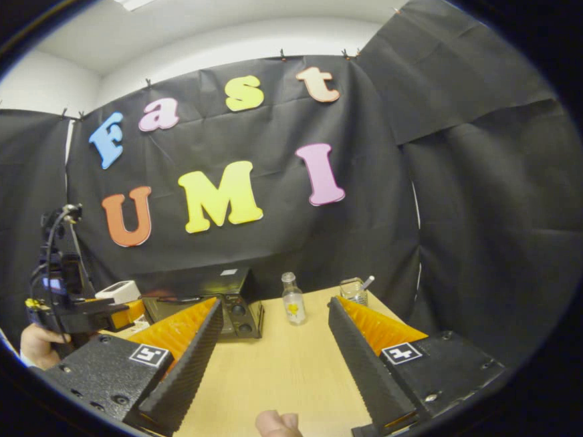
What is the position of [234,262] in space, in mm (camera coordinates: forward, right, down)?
(885, -243, 215)

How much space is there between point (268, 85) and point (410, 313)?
157.2cm

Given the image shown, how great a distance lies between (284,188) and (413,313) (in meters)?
1.056

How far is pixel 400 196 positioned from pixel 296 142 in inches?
22.20

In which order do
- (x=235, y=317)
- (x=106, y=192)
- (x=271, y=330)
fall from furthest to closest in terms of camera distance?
(x=106, y=192)
(x=271, y=330)
(x=235, y=317)

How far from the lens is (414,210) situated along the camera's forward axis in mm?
937

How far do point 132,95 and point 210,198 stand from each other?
35.75 inches

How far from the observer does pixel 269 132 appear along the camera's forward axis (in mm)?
885

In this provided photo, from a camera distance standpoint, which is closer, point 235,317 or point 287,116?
point 235,317

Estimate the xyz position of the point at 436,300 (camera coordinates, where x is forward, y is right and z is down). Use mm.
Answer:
(802, 721, 449)

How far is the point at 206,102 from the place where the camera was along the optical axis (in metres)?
0.844

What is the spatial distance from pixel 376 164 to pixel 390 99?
40.8 cm

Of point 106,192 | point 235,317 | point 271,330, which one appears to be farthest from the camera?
point 106,192

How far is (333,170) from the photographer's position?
2.972ft

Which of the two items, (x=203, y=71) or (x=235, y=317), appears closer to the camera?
(x=235, y=317)

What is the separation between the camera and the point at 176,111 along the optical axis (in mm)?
826

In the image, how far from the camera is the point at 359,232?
0.930 metres

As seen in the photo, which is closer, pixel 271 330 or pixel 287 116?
pixel 271 330

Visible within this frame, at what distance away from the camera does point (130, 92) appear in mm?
771

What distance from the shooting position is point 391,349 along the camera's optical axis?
0.070 m

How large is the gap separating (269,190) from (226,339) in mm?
665

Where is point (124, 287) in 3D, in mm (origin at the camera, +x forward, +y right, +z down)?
(684, -726, 353)

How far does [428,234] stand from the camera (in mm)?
858
